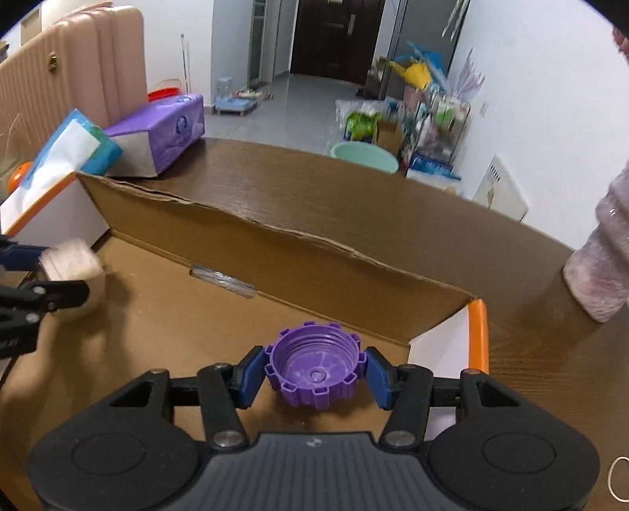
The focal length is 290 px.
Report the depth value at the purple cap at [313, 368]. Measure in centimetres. 14.2
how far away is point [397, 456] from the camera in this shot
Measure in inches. 2.0
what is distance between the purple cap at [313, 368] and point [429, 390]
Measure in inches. 2.9
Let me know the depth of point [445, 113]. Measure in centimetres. 132.4
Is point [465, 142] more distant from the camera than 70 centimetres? yep
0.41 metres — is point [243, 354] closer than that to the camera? yep
